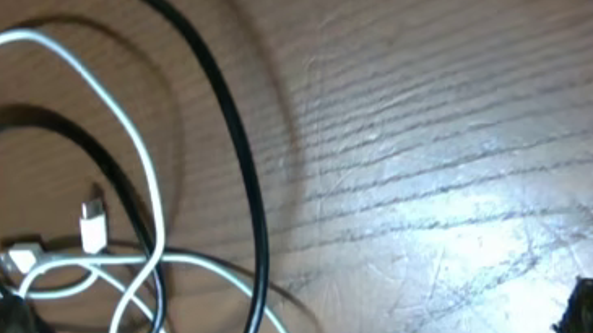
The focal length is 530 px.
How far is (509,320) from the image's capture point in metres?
0.19

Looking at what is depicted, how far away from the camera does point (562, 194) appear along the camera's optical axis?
170mm

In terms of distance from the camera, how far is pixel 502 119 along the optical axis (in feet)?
0.54

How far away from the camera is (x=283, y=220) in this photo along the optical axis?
0.20 meters

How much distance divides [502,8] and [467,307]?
10.6cm

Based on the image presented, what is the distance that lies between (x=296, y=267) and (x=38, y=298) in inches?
5.17

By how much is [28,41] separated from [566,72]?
0.18m

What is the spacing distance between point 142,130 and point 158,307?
7.8 cm

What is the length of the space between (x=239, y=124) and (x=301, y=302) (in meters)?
0.08

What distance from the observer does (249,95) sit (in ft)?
0.60

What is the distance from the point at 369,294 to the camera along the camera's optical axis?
7.98 inches

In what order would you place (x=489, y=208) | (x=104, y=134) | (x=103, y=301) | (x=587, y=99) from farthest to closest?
(x=103, y=301) → (x=104, y=134) → (x=489, y=208) → (x=587, y=99)

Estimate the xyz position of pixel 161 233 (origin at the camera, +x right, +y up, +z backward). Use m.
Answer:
(-0.050, -0.024, -0.194)

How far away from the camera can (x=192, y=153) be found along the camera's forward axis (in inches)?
7.74

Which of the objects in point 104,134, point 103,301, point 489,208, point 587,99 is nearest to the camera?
point 587,99

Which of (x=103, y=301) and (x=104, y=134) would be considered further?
(x=103, y=301)

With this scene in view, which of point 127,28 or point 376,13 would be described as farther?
point 127,28

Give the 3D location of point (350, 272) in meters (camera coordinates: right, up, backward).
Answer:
(0.020, -0.040, -0.201)

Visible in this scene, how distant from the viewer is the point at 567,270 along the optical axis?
0.590ft

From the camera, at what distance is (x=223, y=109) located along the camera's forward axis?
18.2 centimetres

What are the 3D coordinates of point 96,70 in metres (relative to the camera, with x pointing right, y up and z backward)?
(-0.074, 0.035, -0.192)

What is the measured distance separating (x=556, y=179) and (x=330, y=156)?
0.07 metres

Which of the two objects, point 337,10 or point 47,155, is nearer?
point 337,10
